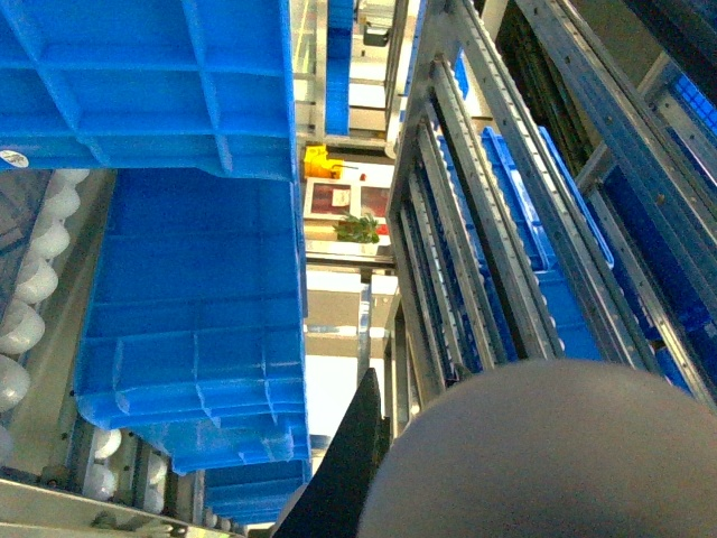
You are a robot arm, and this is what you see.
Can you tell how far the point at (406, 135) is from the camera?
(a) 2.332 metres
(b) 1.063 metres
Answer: b
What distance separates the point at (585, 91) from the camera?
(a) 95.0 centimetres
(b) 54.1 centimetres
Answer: b
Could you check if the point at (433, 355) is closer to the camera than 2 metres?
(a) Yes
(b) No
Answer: a
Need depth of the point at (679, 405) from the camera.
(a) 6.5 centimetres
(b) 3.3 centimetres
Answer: a
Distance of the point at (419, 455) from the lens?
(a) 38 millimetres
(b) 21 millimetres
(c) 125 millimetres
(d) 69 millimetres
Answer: d
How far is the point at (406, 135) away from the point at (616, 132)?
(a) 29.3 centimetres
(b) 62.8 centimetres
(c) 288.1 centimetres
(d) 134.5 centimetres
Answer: b
